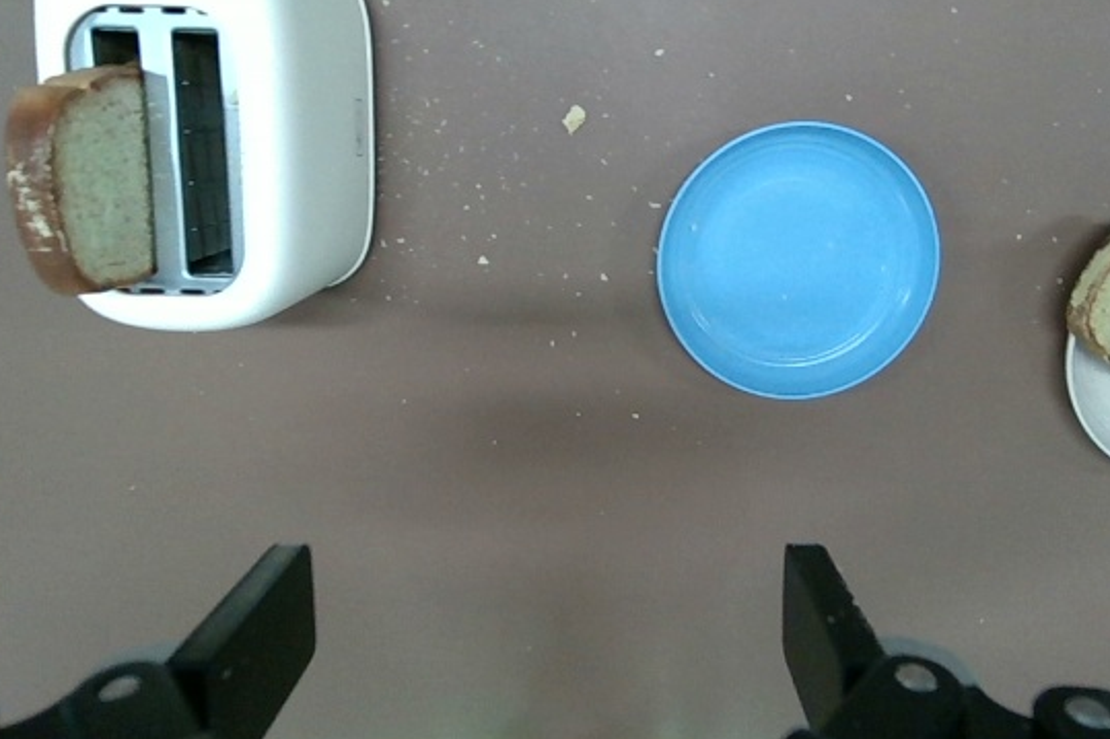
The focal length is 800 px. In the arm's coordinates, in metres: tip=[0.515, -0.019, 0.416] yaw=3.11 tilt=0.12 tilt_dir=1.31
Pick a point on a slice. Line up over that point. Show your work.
Slice: pixel (75, 128)
Going straight down, the gripper lands at: (603, 225)
Error right in the picture ~ -0.232 m
Error up in the picture ~ 0.083 m
Picture right, in the arm's axes = (cos(yaw), sin(yaw)) = (cos(3.11), sin(3.11)) = (-1.000, 0.032)
Picture up, in the arm's axes = (-sin(yaw), cos(yaw)) = (-0.032, -1.000)
Move = error right * picture right + error up * picture up = -0.232 * (-1.000, 0.032) + 0.083 * (-0.032, -1.000) = (0.229, -0.090) m
Target = tip + move = (0.515, -0.019) + (0.229, -0.090) = (0.744, -0.109) m
Length of the move = sqrt(0.229**2 + (-0.090)**2) = 0.246 m
Already lined up (within 0.02 m)? 0.246 >= 0.02, so no
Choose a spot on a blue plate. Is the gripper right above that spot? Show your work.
Blue plate: pixel (798, 241)
Going straight down, the gripper lands at: (603, 225)
Error right in the picture ~ 0.139 m
Error up in the picture ~ -0.013 m
Picture right, in the arm's axes = (cos(yaw), sin(yaw)) = (cos(3.11), sin(3.11)) = (-1.000, 0.032)
Picture up, in the arm's axes = (-sin(yaw), cos(yaw)) = (-0.032, -1.000)
Move = error right * picture right + error up * picture up = 0.139 * (-1.000, 0.032) + (-0.013) * (-0.032, -1.000) = (-0.139, 0.017) m
Target = tip + move = (0.515, -0.019) + (-0.139, 0.017) = (0.376, -0.002) m
Length of the move = sqrt((-0.139)**2 + 0.017**2) = 0.140 m
Lined up (within 0.02 m)? 0.140 >= 0.02, so no
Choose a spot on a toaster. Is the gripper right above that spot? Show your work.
Toaster: pixel (246, 25)
Going straight down, the gripper lands at: (603, 225)
Error right in the picture ~ -0.174 m
Error up in the picture ~ 0.131 m
Picture right, in the arm's axes = (cos(yaw), sin(yaw)) = (cos(3.11), sin(3.11)) = (-1.000, 0.032)
Picture up, in the arm's axes = (-sin(yaw), cos(yaw)) = (-0.032, -1.000)
Move = error right * picture right + error up * picture up = -0.174 * (-1.000, 0.032) + 0.131 * (-0.032, -1.000) = (0.170, -0.137) m
Target = tip + move = (0.515, -0.019) + (0.170, -0.137) = (0.685, -0.156) m
Length of the move = sqrt(0.170**2 + (-0.137)**2) = 0.218 m
Lined up (within 0.02 m)? 0.218 >= 0.02, so no
